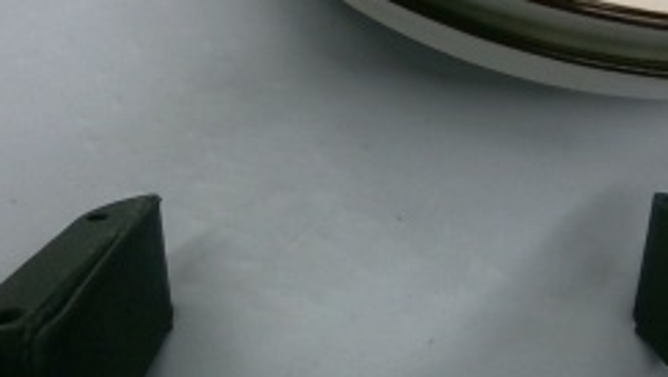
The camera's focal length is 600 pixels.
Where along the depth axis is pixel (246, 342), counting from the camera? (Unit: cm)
10.0 cm

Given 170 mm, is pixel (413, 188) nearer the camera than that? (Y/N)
Y

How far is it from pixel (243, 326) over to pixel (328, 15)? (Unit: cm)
6.5 cm

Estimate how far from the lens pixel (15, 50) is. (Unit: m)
0.124 m

